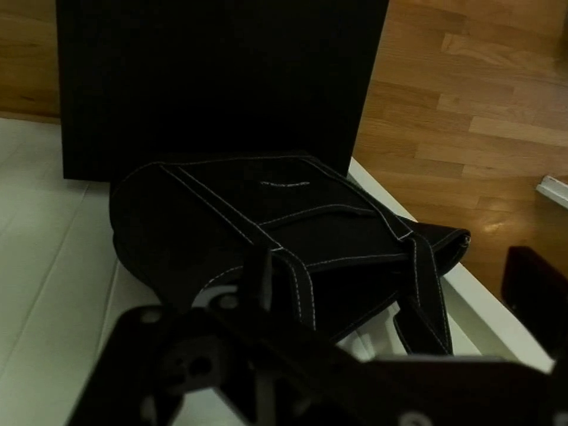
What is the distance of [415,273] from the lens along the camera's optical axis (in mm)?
520

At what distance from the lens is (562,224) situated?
1758 mm

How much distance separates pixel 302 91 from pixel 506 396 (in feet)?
2.582

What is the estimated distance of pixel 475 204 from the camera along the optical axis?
1.614 meters

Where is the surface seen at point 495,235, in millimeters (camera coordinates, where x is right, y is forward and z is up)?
(851, 1708, -92)

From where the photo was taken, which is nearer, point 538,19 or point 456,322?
point 456,322

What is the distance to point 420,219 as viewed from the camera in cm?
159.1

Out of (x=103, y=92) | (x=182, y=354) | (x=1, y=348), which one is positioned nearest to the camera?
(x=182, y=354)

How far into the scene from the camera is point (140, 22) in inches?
28.52

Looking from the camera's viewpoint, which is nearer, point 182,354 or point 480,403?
point 480,403

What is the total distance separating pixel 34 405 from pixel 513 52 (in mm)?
1510

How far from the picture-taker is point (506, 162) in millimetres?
1556

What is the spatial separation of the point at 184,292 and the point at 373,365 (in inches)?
11.72

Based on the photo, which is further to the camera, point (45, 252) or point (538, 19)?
point (538, 19)

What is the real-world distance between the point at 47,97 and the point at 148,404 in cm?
124.4

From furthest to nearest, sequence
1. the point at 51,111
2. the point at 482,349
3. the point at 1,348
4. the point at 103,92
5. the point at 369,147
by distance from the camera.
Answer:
the point at 369,147 → the point at 51,111 → the point at 103,92 → the point at 482,349 → the point at 1,348

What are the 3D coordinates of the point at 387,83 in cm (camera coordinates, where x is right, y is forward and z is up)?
(32.0, 132.3, 39.9)

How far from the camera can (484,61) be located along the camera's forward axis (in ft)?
4.429

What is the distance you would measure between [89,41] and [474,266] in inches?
62.77

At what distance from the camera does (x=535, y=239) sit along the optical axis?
176.6cm

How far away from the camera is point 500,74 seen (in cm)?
138.1

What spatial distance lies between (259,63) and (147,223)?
1.419 ft

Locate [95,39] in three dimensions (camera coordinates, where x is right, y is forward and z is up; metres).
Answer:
(-0.305, 0.722, 0.282)
